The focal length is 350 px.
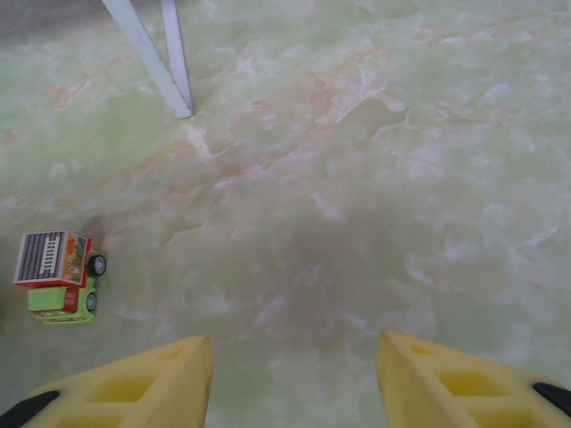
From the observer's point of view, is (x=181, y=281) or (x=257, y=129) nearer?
(x=181, y=281)

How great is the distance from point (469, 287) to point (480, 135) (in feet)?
0.343

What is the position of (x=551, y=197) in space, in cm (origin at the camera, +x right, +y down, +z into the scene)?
(16.5, -1.1, 21.5)

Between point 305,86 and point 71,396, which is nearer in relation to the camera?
point 71,396

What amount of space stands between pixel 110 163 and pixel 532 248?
0.928 feet

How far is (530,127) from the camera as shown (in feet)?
0.765

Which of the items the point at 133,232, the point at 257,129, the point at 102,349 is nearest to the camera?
the point at 102,349

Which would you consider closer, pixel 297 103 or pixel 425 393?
pixel 425 393

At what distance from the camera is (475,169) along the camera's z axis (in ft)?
0.740

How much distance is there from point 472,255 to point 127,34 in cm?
23.1

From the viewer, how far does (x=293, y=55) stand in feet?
0.886

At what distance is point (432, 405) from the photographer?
61 millimetres

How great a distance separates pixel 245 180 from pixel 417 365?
0.596 ft

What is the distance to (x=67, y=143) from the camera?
257 millimetres

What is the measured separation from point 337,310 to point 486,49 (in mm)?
224

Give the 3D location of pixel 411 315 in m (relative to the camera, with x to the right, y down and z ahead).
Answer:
(0.071, 0.057, 0.197)

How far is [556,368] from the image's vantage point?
0.600ft

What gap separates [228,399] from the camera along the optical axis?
7.46 inches

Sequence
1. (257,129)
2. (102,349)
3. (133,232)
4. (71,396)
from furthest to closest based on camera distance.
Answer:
(257,129) → (133,232) → (102,349) → (71,396)

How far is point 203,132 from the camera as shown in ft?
0.825

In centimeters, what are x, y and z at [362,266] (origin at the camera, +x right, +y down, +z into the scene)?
(4.5, 3.1, 20.9)

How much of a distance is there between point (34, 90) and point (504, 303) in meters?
0.370

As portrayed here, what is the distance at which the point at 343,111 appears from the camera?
249mm
